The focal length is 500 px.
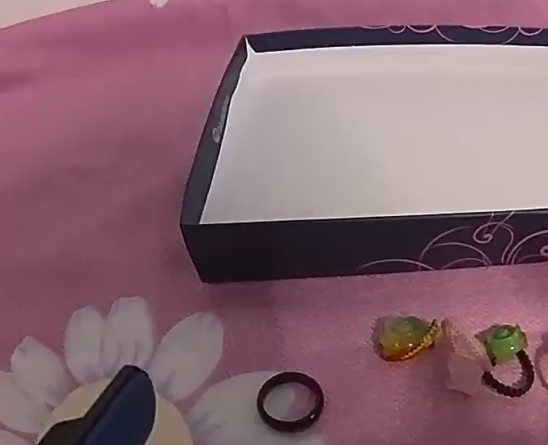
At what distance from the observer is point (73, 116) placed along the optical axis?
0.34 metres

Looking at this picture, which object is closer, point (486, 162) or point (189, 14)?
point (486, 162)

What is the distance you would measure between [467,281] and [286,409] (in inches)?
3.44

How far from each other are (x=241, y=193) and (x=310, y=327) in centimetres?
8.4

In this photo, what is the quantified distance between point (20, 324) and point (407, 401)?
0.546 ft

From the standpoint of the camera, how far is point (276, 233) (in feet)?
0.59

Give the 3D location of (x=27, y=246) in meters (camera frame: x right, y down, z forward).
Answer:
(-0.131, 0.012, 0.239)

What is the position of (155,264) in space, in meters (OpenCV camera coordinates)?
(-0.053, 0.019, 0.216)

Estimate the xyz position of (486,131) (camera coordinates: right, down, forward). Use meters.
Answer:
(0.116, -0.051, 0.253)

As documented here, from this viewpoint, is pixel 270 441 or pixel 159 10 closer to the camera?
pixel 270 441

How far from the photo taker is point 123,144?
296 millimetres

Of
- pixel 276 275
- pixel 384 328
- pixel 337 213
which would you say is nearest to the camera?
pixel 384 328

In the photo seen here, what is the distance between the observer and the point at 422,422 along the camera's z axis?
0.480 feet

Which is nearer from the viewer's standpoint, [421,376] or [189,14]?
[421,376]

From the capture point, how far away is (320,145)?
261 millimetres

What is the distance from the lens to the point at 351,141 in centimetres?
25.9

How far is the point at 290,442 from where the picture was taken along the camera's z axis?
0.490ft

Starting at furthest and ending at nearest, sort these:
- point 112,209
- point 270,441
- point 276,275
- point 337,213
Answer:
point 112,209 > point 337,213 > point 276,275 > point 270,441

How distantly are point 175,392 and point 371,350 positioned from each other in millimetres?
72

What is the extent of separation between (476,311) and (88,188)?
21.0 cm

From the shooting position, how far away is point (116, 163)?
0.28 meters

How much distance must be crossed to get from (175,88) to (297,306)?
21.8cm

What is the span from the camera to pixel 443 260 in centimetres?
18.5
